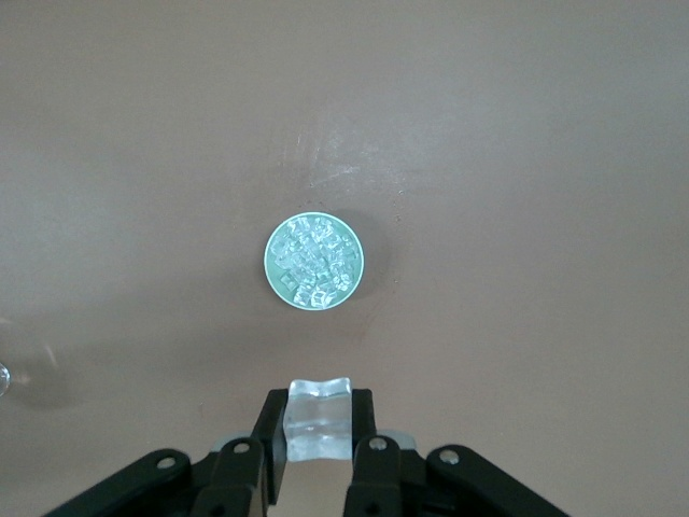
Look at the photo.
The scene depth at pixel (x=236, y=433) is 25.9 in.
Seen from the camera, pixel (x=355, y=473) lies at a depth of 4.1 in.
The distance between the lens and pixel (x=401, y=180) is 23.5 in.
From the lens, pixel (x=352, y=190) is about 23.6 in away.
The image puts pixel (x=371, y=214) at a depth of 23.8 in.
